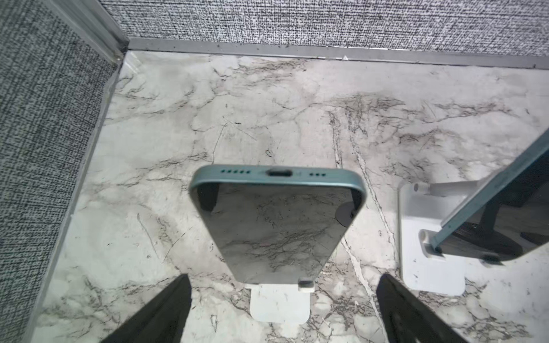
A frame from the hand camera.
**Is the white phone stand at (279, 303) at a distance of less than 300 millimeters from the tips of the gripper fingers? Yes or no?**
Yes.

